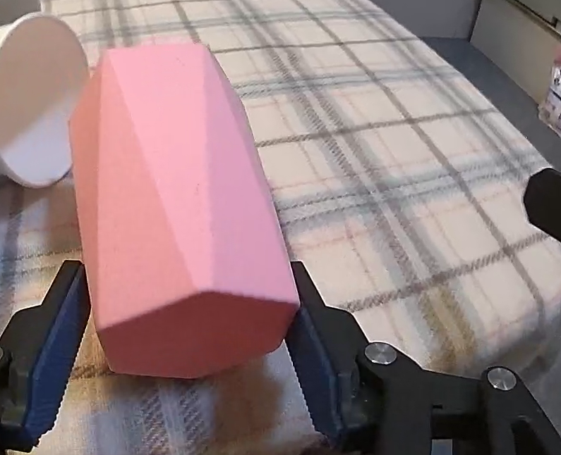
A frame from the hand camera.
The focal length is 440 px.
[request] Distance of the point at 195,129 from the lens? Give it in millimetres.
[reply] ~111 mm.
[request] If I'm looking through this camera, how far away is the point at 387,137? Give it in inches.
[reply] ~8.6 in.
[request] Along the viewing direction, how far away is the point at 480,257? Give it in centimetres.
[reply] ~17.5 cm.
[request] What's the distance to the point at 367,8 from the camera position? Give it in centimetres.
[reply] ~33.8 cm.
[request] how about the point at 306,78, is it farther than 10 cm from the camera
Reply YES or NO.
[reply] YES.
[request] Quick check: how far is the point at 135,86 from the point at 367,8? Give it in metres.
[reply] ~0.292 m.
